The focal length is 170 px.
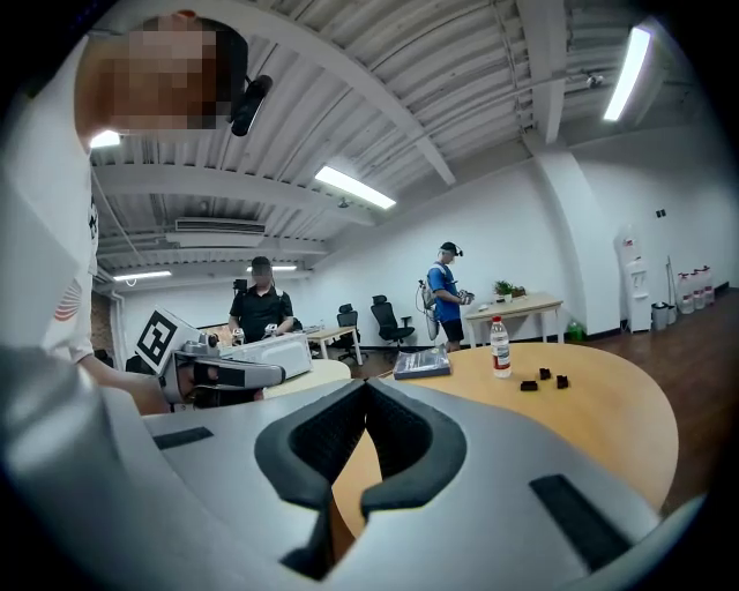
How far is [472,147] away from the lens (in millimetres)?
1871

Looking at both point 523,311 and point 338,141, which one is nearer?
point 523,311

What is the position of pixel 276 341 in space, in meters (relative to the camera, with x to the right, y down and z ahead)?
(-0.534, 0.288, 0.950)

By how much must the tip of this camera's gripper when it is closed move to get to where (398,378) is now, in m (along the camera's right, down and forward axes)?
(0.156, 0.337, 0.635)

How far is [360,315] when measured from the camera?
4.028m

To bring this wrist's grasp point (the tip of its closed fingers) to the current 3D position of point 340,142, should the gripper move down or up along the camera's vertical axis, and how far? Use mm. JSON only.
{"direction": "up", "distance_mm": 1817}

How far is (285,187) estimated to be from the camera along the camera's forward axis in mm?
2062

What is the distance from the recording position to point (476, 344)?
2.465 meters

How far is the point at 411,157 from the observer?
6.863ft

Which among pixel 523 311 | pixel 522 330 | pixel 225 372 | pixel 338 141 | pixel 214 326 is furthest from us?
pixel 214 326

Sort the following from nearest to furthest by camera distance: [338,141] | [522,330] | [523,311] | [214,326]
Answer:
1. [523,311]
2. [338,141]
3. [522,330]
4. [214,326]

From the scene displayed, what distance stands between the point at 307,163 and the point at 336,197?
89.6 cm

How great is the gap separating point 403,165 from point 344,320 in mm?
3082

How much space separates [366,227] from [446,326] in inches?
105.38

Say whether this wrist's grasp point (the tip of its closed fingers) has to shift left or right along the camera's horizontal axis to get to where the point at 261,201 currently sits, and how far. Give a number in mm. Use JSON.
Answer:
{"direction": "left", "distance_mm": 1349}

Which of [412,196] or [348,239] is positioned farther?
[348,239]

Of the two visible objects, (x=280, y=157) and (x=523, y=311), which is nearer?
(x=523, y=311)

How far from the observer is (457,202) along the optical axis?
2.399 meters

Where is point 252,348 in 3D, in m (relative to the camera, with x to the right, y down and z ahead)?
(-0.634, 0.308, 0.844)

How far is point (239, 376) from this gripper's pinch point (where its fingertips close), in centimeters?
15.2

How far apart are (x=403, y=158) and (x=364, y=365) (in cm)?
342.7

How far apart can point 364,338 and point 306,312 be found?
2394mm

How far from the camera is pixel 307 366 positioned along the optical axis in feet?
3.432

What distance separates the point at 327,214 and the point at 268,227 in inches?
55.16

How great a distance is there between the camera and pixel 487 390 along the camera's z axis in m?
0.463

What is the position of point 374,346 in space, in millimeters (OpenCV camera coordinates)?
(191, 1245, 3890)

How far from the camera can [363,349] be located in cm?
411.2
